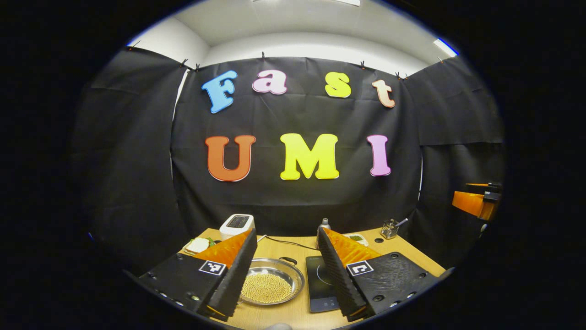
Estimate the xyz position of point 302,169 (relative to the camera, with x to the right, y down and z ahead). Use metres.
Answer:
(0.058, 0.013, 0.756)

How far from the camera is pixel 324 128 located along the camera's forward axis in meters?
0.752

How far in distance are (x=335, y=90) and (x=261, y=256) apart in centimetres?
106.3

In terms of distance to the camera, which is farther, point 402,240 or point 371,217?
point 371,217

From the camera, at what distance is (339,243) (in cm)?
9.7

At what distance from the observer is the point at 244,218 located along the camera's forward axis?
631 mm

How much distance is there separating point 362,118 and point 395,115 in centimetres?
27.6

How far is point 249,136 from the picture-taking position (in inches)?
28.59

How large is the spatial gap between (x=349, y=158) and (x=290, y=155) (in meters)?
0.328

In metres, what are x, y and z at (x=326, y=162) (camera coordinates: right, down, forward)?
(0.188, -0.031, 0.762)

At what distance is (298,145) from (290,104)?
0.261m

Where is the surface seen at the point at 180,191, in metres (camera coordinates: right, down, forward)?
(-0.687, 0.167, 0.709)

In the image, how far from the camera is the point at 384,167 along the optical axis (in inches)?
30.15

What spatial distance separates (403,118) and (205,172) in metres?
1.292

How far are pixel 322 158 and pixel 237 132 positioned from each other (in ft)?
1.573

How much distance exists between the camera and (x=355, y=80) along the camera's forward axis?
0.748 metres

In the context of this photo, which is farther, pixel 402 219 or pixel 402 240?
pixel 402 219

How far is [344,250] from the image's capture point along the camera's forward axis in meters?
0.085

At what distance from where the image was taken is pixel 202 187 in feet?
2.370

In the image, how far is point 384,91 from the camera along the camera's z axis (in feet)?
2.408
